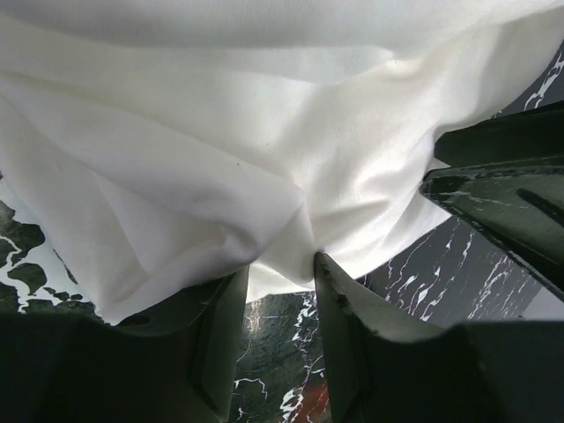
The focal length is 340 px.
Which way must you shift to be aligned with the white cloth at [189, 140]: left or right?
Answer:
left
